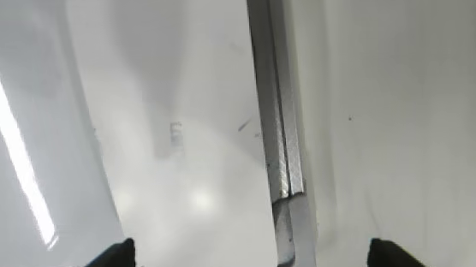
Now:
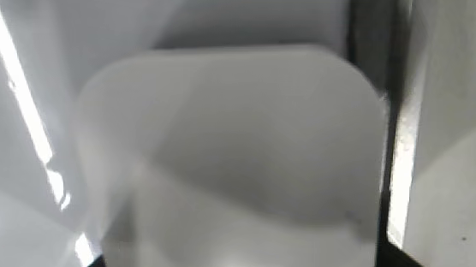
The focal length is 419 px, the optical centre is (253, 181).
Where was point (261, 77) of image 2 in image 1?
out of view
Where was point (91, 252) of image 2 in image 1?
[77, 159]
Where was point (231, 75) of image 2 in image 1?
out of view
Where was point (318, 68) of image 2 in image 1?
out of view
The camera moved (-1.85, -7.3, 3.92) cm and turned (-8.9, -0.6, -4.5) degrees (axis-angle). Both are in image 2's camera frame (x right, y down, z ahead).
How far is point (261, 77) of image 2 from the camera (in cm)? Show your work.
Same point in image 1: out of view, so can't triangulate
Depth by eye ≈ 8.2 cm
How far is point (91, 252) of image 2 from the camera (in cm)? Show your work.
Same point in image 1: (77, 159)
Lens distortion: small
Without the rotation = (77, 159) rotated by (8.9, 0.6, 4.5) degrees = (83, 79)
Shift in y = 79 − 252 = -173 px
Pixels from centre = 79 − 181 = -102 px
Depth = (focal length × move down − pixels from centre × move ahead) / shift = (419 × (-7.3) − (-102) × 3.92) / (-173) = (-3058.7 − (-399.84)) / (-173) = -2658.86 / (-173) = 15.4 cm
